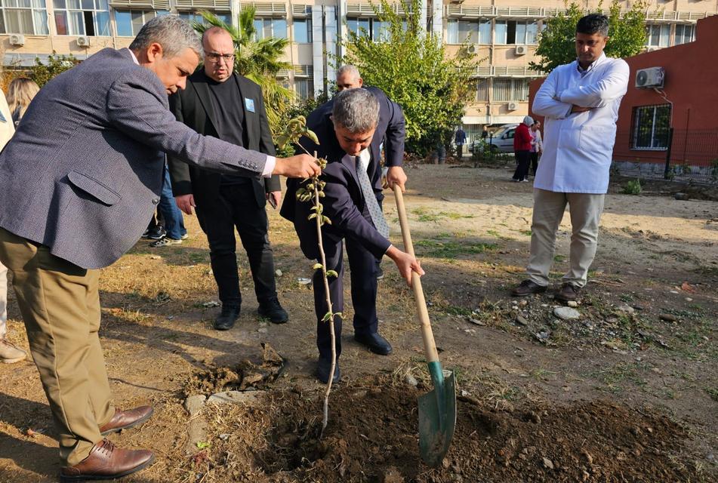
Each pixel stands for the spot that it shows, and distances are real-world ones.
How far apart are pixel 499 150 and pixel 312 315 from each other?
19582mm

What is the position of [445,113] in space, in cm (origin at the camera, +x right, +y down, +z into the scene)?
(314, -467, 1809)

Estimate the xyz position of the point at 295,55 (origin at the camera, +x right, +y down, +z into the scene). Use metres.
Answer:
(-3.48, -10.22, 27.25)

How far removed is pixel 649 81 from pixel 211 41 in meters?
14.7

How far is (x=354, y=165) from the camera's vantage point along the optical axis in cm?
260

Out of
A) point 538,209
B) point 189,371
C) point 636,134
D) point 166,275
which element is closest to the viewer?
point 189,371

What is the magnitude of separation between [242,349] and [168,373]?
1.60 feet

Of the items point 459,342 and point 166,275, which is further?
point 166,275

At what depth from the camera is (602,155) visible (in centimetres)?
368

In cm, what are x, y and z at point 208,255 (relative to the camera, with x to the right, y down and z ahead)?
(-168, 16, 553)

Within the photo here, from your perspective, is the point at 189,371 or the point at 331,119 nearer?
the point at 331,119

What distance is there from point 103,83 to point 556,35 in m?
22.6

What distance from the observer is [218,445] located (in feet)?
7.36

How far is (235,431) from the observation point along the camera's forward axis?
91.5 inches

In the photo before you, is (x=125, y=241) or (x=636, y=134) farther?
(x=636, y=134)

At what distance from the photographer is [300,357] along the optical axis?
3127mm

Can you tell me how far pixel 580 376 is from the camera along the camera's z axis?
2861mm

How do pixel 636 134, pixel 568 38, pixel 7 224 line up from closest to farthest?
pixel 7 224 < pixel 636 134 < pixel 568 38

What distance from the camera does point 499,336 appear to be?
3434mm

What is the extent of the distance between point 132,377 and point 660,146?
1611cm

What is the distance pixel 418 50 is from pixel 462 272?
14.9m

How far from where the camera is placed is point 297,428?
7.80 ft

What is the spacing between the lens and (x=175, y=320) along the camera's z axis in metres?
3.78
